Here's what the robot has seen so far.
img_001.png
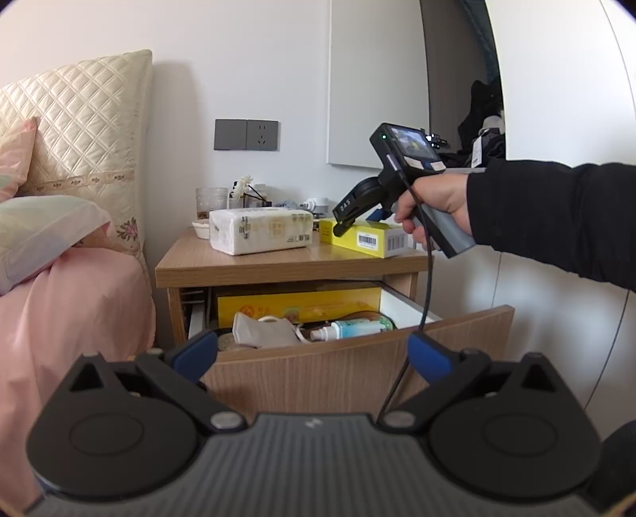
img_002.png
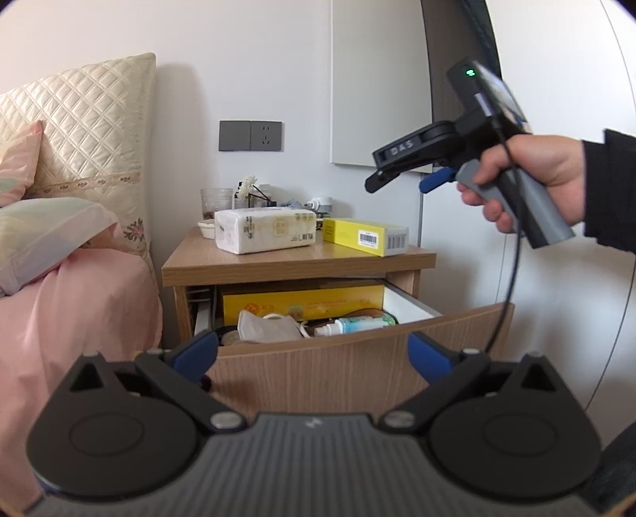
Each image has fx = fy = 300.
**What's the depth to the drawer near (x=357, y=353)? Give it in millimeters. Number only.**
233

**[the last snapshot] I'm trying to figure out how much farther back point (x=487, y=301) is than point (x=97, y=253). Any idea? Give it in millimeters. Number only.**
221

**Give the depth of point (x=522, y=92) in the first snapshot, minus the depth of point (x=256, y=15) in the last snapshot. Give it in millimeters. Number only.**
-166

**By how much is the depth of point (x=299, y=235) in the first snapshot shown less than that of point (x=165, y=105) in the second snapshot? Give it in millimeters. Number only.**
190

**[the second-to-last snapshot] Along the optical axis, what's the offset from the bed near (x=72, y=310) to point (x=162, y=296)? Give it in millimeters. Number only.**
458

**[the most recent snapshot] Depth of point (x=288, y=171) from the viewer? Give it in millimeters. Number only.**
782

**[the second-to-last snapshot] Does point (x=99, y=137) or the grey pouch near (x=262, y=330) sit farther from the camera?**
point (x=99, y=137)

